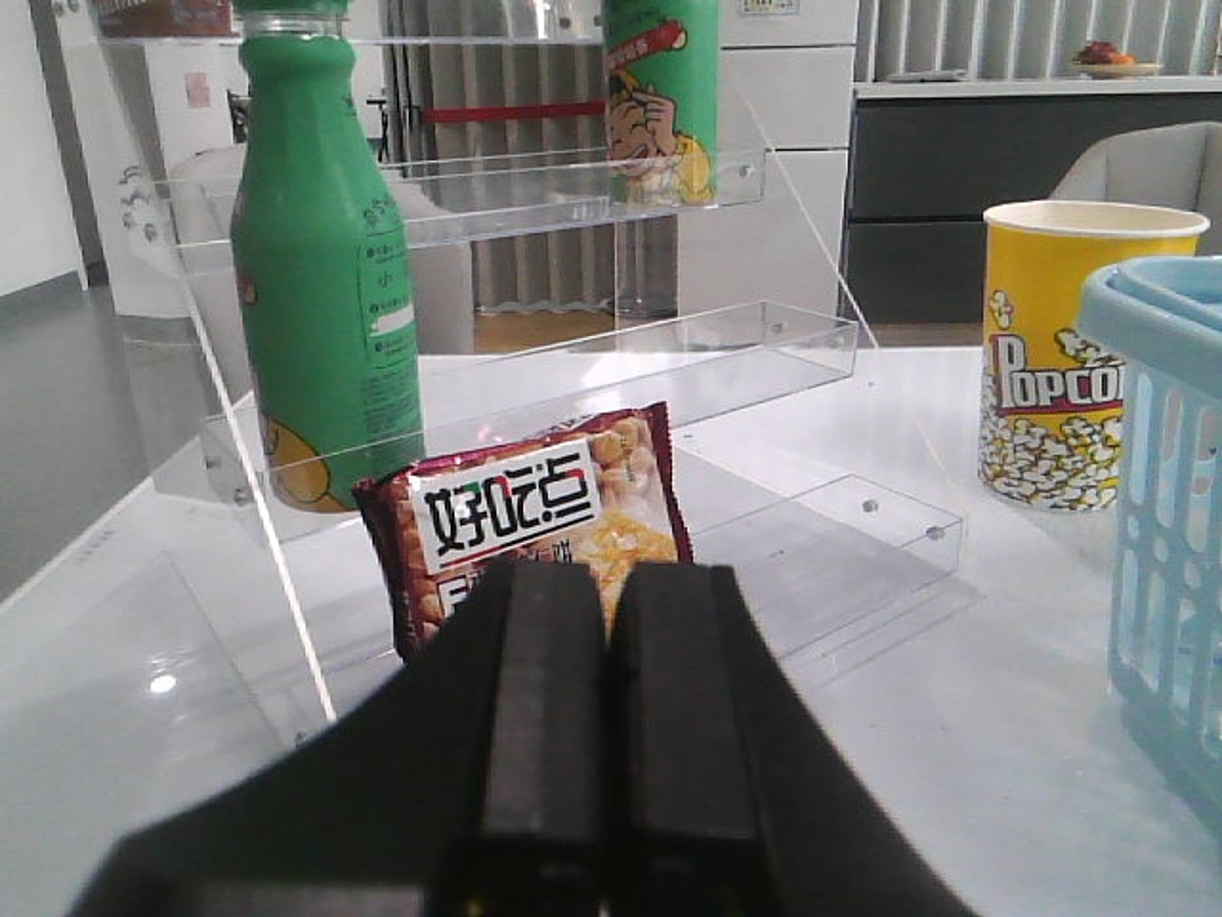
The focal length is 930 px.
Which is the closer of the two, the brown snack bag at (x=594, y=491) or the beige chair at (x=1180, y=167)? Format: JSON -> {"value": "brown snack bag"}
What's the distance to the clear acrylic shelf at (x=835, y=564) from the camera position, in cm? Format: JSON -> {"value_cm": 53.3}
